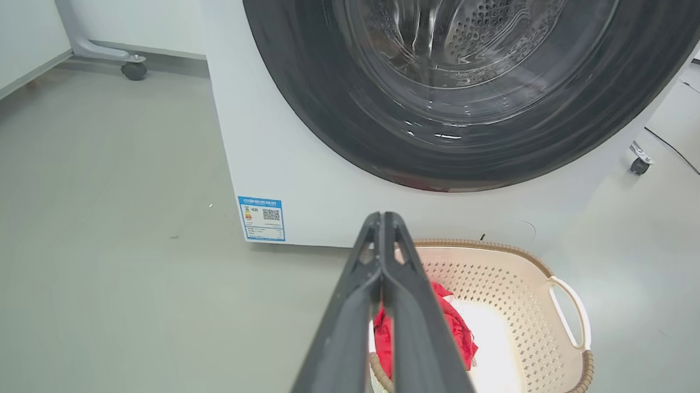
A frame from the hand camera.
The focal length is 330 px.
[INFO] Euclidean the spot at x=557, y=340–the spot at x=324, y=219 (inches): 16
[INFO] the spot at x=528, y=136/the spot at x=611, y=254 closer to camera: spot at x=528, y=136
[INFO] camera range to the spot at x=557, y=340 (inches): 17
[INFO] camera depth of the spot at x=363, y=75 (inches): 16
[INFO] the spot at x=570, y=63 distance from lens (inches): 15
